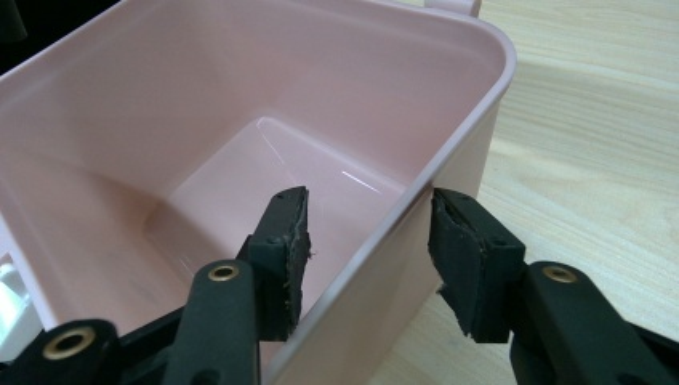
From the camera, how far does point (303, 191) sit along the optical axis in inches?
3.96

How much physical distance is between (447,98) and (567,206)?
0.356ft

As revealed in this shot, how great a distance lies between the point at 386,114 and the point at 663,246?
0.547 feet

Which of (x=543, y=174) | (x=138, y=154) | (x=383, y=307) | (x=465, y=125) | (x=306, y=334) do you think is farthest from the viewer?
(x=138, y=154)

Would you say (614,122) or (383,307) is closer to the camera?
(383,307)

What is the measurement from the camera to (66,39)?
7.53 inches

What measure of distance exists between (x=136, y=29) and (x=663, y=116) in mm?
344

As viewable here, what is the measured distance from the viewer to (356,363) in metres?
0.130

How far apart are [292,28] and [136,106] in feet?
0.384

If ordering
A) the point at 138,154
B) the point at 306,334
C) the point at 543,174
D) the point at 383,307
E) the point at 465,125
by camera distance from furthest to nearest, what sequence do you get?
the point at 138,154 → the point at 543,174 → the point at 383,307 → the point at 465,125 → the point at 306,334

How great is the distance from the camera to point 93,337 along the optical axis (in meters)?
0.056

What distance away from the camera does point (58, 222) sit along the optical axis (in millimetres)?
193

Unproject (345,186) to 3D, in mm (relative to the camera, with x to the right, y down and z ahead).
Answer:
(4, -4, 251)

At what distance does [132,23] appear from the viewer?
21.1 cm

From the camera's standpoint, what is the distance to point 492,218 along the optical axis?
8.0cm

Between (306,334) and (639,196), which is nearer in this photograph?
(306,334)

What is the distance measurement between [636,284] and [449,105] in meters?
0.136

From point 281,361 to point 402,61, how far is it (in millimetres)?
153

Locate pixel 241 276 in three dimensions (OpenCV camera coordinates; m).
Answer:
(-0.019, 0.016, 0.068)

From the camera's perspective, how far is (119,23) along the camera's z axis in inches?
8.12

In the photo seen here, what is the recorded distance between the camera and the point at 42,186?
20.0 cm

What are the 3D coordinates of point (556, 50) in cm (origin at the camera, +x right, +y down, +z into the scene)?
(17.7, -11.5, 28.2)

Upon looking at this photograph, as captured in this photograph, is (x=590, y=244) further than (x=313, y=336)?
Yes
